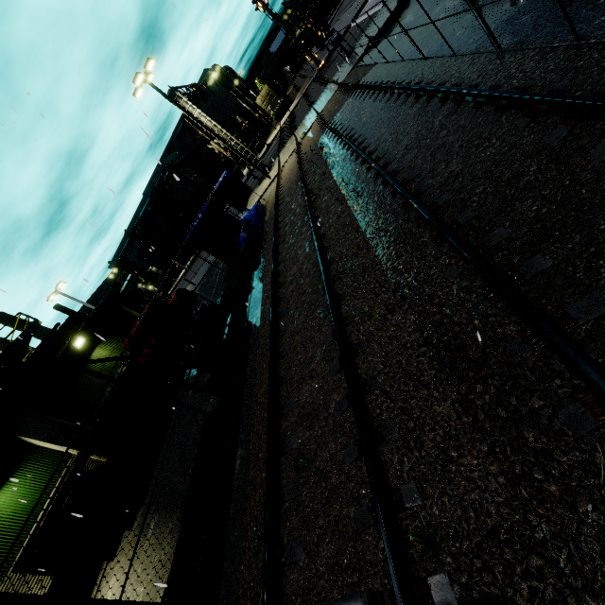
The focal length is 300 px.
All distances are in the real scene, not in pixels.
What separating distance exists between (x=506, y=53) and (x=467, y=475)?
25.6 ft

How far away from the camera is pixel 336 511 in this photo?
12.8 ft

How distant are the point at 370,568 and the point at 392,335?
2.84 metres

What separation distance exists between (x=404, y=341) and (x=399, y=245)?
6.87ft

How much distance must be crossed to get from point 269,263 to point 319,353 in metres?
6.75

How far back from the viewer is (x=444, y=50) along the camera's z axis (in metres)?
8.78

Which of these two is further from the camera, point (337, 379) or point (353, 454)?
point (337, 379)

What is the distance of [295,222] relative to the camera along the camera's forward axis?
11844 mm

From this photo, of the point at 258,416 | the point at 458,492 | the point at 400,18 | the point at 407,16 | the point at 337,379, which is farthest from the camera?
the point at 400,18

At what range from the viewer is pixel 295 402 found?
582cm

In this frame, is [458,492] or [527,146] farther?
[527,146]

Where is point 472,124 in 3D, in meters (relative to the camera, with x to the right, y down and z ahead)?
(3.17, -3.33, 5.66)

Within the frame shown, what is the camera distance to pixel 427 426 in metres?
3.52

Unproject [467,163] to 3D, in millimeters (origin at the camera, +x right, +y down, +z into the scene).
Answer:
(2848, -2407, 5223)

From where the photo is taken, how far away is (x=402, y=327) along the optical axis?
4660 millimetres

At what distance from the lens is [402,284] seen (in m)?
5.19

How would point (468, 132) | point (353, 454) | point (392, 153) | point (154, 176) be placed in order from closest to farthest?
point (353, 454), point (468, 132), point (392, 153), point (154, 176)

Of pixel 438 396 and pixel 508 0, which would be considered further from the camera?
pixel 508 0

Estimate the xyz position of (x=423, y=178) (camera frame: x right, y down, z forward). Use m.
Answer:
(2.44, -2.50, 6.07)

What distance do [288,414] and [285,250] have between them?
266 inches

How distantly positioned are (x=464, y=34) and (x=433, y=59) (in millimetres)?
934

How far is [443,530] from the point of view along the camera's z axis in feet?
9.35

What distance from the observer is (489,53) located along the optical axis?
21.7 feet
